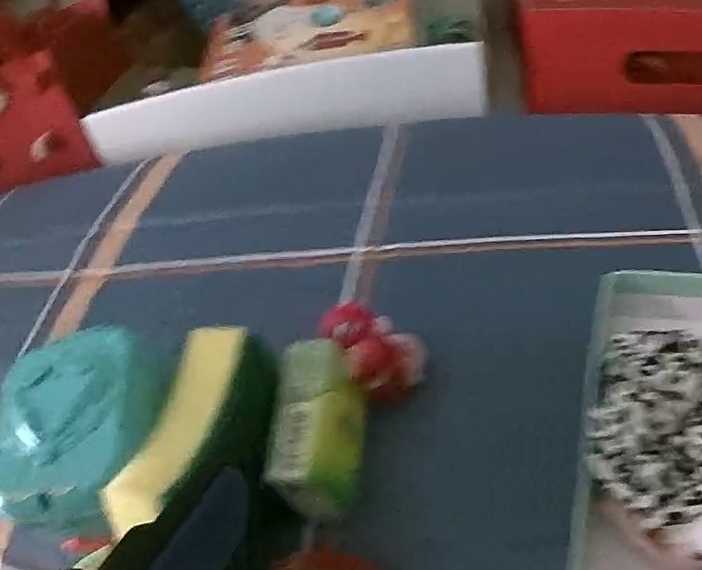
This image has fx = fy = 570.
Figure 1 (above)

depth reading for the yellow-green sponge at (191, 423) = 19.3 cm
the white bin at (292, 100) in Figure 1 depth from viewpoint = 48.5 cm
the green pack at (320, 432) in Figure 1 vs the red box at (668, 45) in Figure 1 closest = the green pack
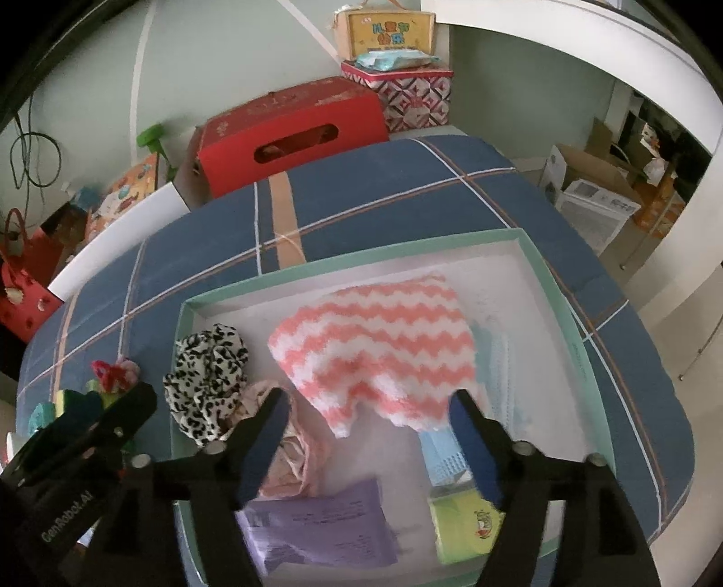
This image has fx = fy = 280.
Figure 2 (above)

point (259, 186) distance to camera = 32.7 cm
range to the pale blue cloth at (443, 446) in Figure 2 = 14.0 cm
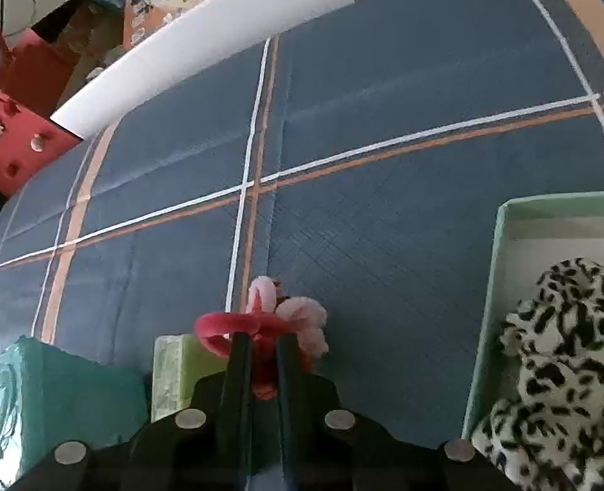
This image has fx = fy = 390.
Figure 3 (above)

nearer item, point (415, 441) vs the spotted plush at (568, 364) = the spotted plush at (568, 364)
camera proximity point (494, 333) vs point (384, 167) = point (494, 333)
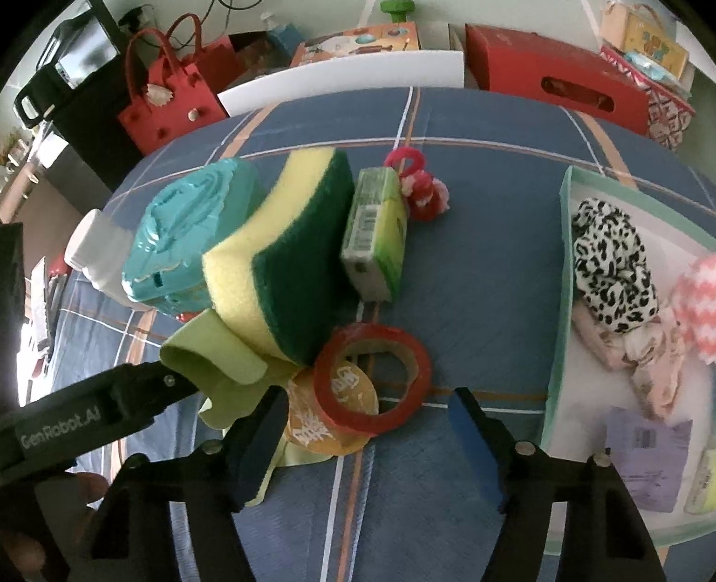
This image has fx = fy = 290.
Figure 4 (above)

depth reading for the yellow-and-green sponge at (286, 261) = 10.6 cm
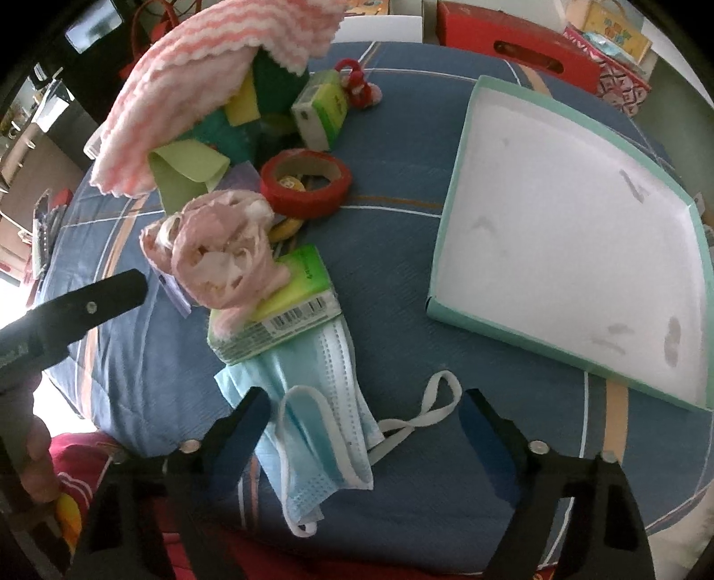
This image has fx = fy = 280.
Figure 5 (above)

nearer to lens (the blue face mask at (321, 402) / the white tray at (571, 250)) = the blue face mask
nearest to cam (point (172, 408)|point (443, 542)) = point (443, 542)
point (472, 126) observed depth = 17.1 cm
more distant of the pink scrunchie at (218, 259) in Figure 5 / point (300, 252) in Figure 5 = point (300, 252) in Figure 5
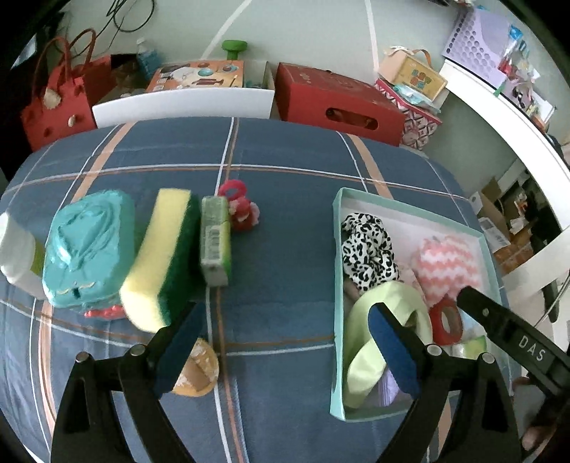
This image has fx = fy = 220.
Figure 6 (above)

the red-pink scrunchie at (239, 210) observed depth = 18.3 cm
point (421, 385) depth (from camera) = 5.4 cm
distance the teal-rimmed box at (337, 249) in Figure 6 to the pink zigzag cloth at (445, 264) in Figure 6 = 12.2 cm
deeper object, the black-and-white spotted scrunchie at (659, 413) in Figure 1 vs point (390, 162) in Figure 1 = point (390, 162) in Figure 1
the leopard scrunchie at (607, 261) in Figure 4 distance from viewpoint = 10.2 cm
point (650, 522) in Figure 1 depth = 16.6 cm
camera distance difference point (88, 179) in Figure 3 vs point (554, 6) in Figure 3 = 18.2 cm
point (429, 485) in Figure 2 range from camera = 15.1 cm
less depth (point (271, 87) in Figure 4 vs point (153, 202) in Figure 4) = point (153, 202) in Figure 4
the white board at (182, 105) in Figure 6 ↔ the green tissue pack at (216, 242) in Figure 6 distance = 35.2 cm
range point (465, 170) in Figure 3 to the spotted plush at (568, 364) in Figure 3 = 10.4 cm
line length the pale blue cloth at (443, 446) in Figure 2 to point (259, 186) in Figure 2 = 36.6 cm
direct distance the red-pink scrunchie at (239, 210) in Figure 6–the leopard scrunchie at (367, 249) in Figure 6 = 11.7 cm
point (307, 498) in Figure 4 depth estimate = 12.3 cm
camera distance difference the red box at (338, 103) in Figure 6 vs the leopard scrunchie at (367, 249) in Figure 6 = 24.2 cm
